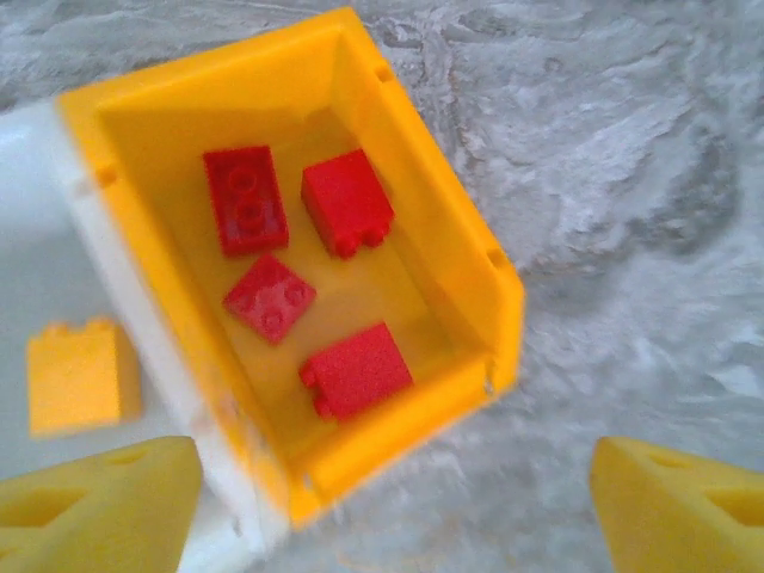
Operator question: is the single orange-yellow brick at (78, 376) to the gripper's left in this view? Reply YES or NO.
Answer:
YES
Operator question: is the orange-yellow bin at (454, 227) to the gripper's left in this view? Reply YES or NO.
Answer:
NO
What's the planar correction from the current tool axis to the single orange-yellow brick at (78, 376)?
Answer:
It's 12.5 centimetres left and 3.9 centimetres down.
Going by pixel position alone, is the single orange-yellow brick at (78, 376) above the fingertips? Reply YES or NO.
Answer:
YES.
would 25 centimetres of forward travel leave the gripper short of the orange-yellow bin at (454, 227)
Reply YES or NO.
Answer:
NO
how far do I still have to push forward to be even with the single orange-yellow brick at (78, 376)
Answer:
It's 8.0 centimetres.
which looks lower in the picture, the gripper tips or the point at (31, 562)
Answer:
The point at (31, 562) is lower in the picture.
